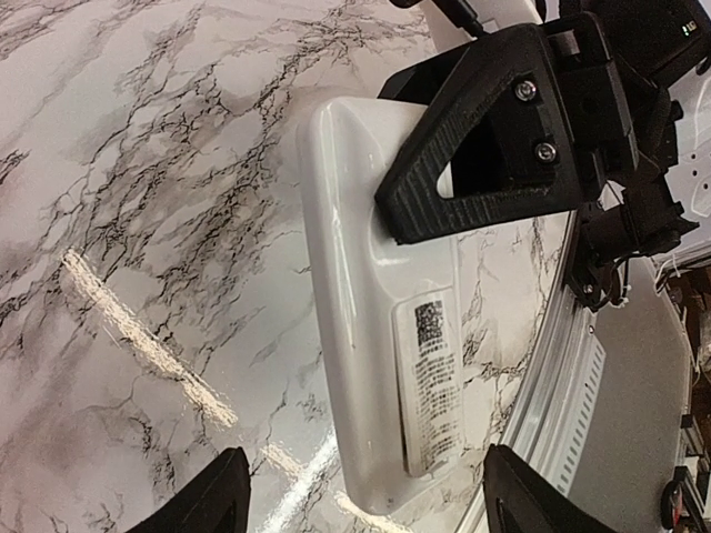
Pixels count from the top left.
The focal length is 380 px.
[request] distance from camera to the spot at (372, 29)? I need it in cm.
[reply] Depth: 34.8 cm.
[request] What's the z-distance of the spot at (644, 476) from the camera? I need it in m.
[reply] Looks like 0.381 m.
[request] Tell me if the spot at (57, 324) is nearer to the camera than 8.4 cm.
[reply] Nope.
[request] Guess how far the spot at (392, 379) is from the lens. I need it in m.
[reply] Around 0.099 m.
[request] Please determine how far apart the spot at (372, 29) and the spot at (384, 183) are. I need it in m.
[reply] roughly 0.356 m
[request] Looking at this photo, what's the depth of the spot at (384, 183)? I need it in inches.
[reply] Somewhere near 3.4 in.
